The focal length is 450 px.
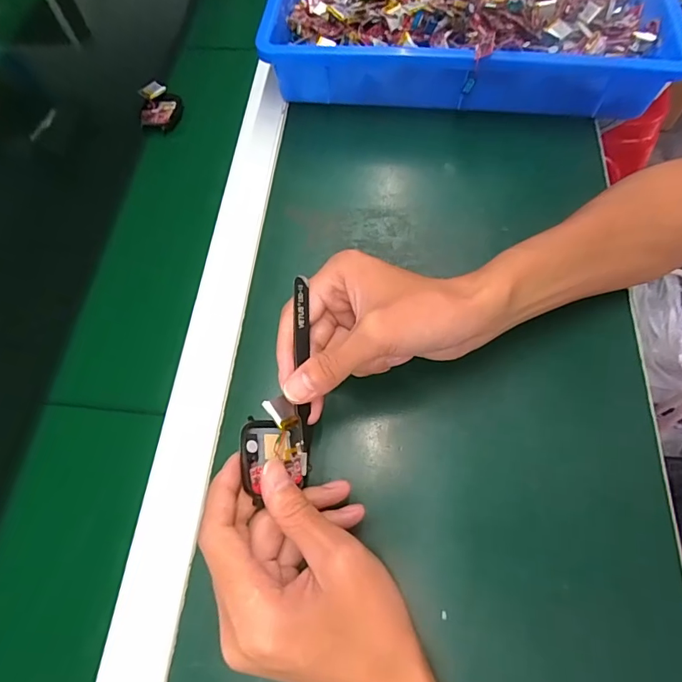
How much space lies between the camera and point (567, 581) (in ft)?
0.91

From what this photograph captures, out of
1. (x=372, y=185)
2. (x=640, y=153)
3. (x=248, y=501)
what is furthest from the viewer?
(x=640, y=153)

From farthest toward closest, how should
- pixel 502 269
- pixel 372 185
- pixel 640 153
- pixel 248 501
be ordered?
1. pixel 640 153
2. pixel 372 185
3. pixel 502 269
4. pixel 248 501

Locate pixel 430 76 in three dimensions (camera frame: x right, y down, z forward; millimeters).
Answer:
(78, -234, 394)

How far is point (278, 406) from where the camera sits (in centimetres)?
27.4

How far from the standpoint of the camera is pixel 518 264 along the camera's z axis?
0.28 m

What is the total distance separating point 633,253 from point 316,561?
0.942 feet

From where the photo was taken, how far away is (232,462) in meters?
0.25

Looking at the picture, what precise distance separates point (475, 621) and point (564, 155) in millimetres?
393

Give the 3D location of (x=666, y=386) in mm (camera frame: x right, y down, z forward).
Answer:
(450, 61, 631)

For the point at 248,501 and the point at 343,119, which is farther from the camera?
the point at 343,119

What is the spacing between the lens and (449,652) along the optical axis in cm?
26.5

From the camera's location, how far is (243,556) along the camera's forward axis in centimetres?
21.6

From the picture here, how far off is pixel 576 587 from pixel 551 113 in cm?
39.6

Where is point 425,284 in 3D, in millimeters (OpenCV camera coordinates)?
(50, -35, 270)

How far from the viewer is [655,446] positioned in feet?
1.04

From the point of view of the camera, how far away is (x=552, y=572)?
0.28 meters

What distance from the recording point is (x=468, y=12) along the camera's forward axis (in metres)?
0.38

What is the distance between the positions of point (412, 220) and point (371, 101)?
14.0 centimetres

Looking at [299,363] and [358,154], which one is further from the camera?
[358,154]

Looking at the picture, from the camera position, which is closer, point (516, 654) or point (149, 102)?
point (516, 654)

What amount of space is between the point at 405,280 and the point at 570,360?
6.43 inches

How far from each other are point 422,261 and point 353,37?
8.50 inches
